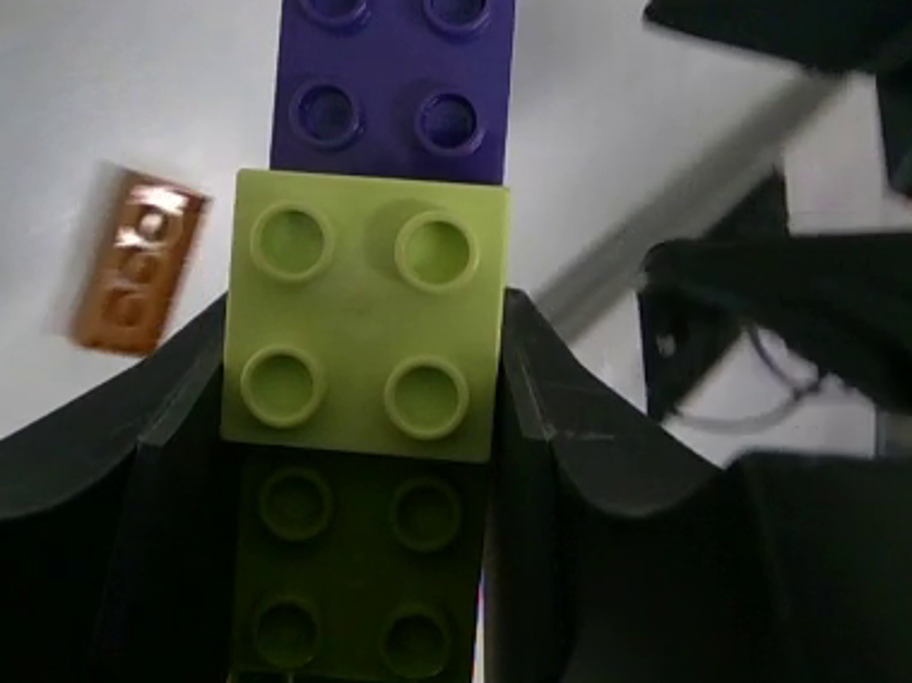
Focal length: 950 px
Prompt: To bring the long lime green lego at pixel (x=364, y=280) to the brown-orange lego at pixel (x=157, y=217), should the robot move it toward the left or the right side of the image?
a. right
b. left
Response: b

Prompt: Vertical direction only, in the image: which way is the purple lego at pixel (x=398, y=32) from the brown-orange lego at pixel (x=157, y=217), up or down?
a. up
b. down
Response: a

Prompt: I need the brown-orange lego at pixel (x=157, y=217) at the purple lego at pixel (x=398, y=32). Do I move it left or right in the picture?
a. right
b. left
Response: a

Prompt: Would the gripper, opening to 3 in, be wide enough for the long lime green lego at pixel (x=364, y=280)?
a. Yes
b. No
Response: a

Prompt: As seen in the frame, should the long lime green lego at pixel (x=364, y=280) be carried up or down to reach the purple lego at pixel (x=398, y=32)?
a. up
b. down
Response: a

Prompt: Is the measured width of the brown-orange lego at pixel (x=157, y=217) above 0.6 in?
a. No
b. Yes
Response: b

